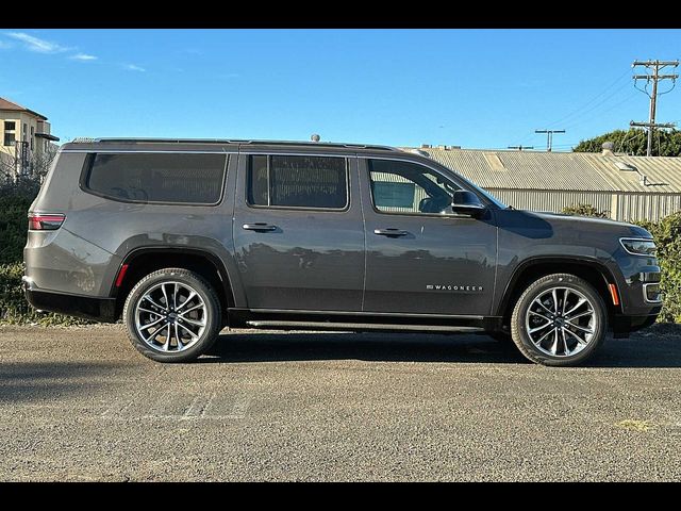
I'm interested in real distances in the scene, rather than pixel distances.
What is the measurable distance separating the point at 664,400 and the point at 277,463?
124 inches

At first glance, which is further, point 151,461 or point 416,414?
point 416,414

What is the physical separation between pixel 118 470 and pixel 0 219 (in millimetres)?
8400

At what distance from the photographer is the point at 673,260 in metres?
8.95

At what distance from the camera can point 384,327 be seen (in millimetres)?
6234

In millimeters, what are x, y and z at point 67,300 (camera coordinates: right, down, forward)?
(-2459, 407, 6223)

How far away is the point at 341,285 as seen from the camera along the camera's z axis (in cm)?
614

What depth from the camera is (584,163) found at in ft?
146

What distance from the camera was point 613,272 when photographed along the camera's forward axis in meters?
6.20

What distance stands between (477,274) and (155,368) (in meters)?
2.95

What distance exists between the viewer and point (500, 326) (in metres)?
6.27

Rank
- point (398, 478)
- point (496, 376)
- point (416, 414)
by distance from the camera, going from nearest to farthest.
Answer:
1. point (398, 478)
2. point (416, 414)
3. point (496, 376)

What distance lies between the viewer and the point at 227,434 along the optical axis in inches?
169

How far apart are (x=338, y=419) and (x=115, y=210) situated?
2939mm

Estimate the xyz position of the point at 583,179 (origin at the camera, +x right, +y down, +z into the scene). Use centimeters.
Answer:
(1472, -461, 4181)

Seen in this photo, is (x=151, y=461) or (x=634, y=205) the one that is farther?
(x=634, y=205)

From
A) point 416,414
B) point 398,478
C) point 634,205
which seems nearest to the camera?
point 398,478

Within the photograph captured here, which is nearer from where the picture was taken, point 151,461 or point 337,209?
point 151,461

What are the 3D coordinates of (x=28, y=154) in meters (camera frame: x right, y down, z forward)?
(-7.34, -2.36, 16.23)

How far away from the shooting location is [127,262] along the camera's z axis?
20.2 feet

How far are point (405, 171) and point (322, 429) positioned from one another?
281cm

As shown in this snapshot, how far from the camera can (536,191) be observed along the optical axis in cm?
3994

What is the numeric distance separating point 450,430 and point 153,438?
186cm
